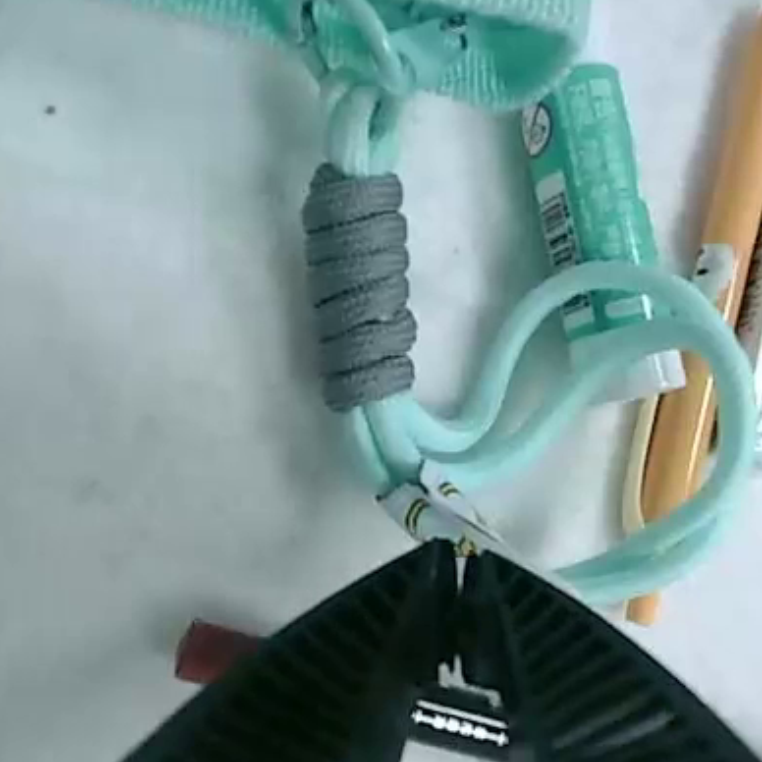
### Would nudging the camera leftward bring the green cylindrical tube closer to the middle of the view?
No

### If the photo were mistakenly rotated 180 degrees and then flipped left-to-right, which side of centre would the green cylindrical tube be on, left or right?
Right

